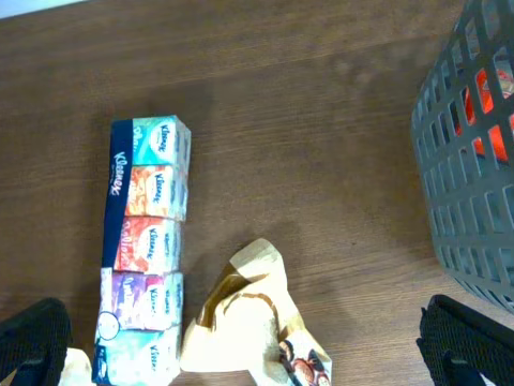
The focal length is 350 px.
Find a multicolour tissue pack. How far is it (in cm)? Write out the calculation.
Pixel: (140, 309)
Opposite edges: (102, 248), (181, 252)
Size in the image = √((181 − 102)² + (252 − 248)²) = 79 px
Real size ≈ 7.9 cm
Depth = focal length × real size / size in the image = 350 × 7.9 / 79 = 35.0 cm
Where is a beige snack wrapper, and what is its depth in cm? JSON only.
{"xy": [247, 333], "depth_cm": 34.1}
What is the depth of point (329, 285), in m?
0.377
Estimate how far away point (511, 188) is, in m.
0.192
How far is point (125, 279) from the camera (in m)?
0.333
